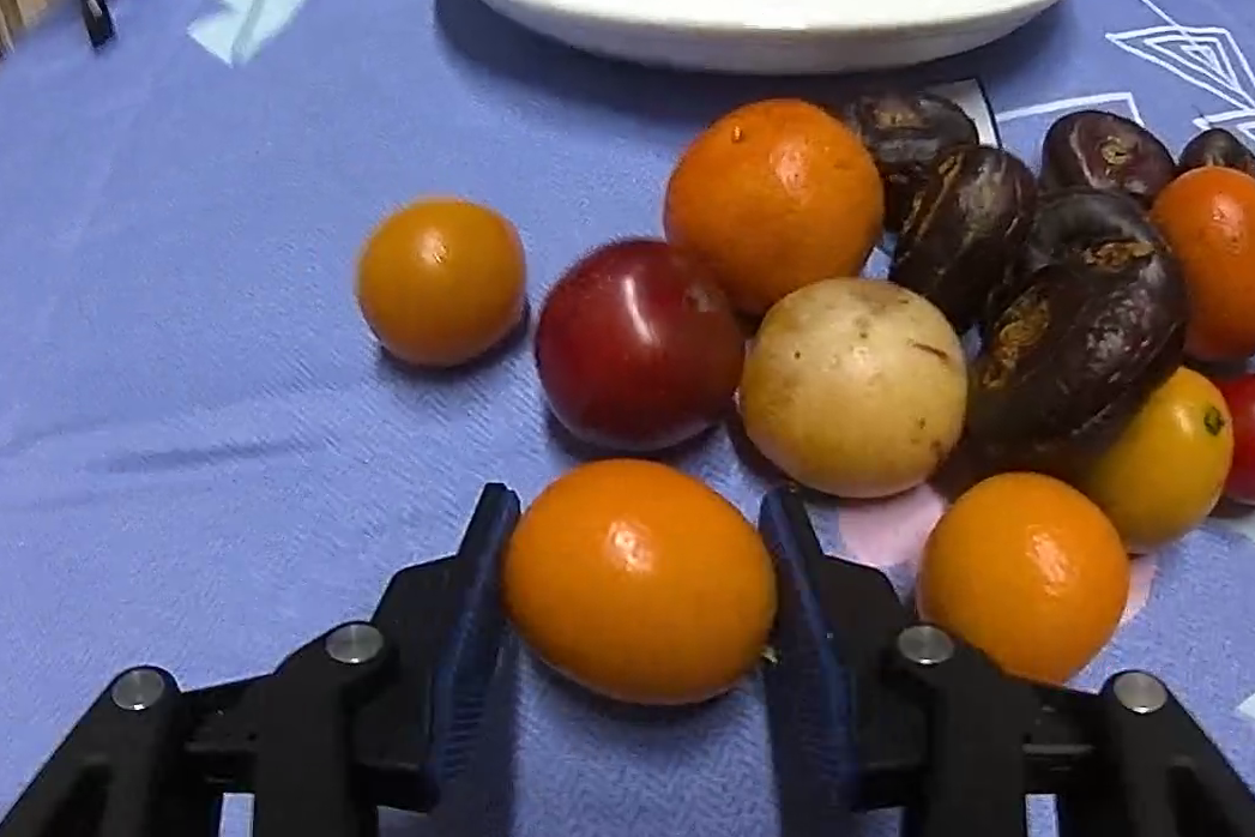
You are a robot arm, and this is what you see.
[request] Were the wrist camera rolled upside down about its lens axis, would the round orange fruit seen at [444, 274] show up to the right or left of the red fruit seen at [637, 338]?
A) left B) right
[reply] B)
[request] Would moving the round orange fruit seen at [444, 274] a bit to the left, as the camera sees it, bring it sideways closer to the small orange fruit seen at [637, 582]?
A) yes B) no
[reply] B)
